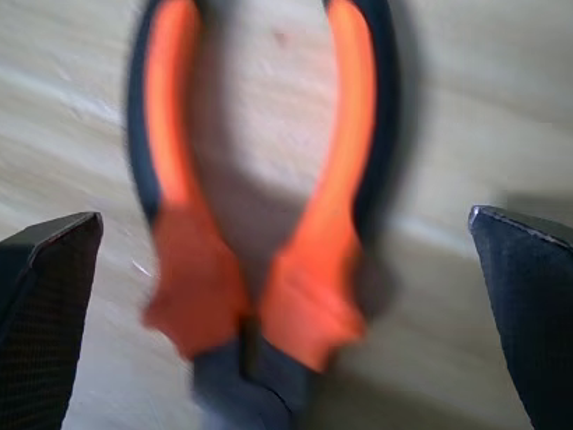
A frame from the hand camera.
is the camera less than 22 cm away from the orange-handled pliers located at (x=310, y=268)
Yes.
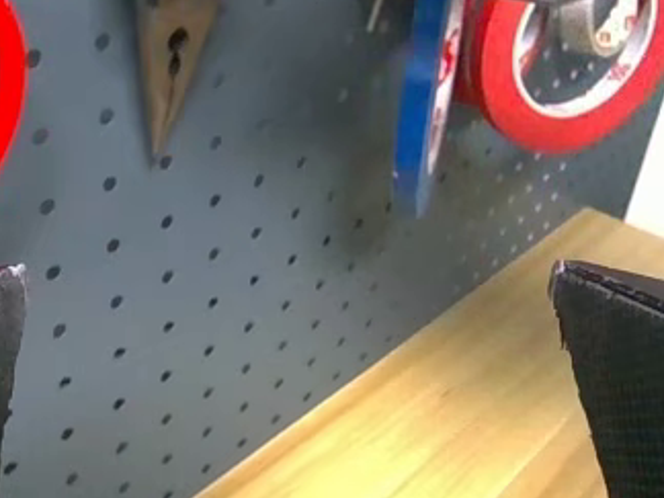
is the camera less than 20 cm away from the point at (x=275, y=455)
No.
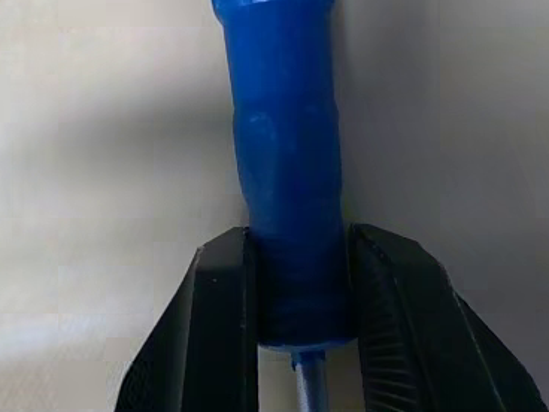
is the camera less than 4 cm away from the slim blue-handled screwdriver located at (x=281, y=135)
No.
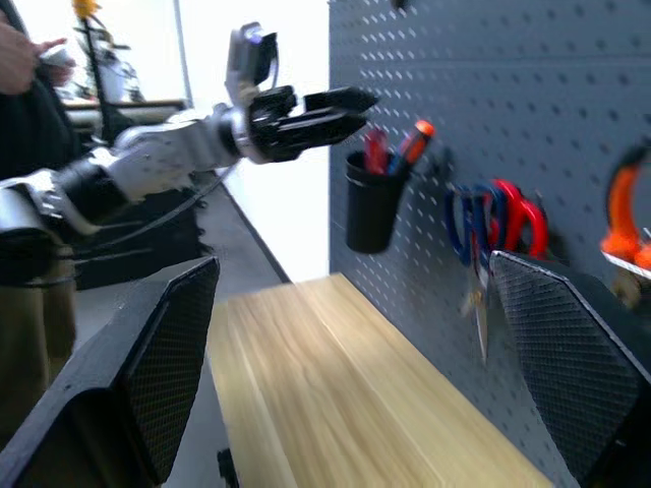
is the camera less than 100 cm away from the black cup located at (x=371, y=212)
Yes.
